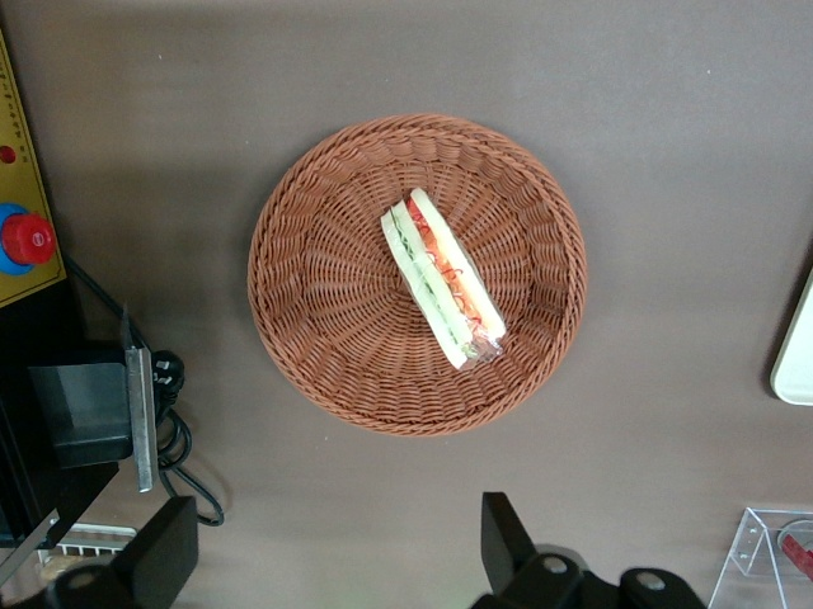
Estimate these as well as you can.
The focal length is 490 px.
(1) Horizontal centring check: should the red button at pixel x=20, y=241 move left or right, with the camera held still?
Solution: right
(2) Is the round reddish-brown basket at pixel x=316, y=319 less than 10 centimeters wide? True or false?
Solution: false
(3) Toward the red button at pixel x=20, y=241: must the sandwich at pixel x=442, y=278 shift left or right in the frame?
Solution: left
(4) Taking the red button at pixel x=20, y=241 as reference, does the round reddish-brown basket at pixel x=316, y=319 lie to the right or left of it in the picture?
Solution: right
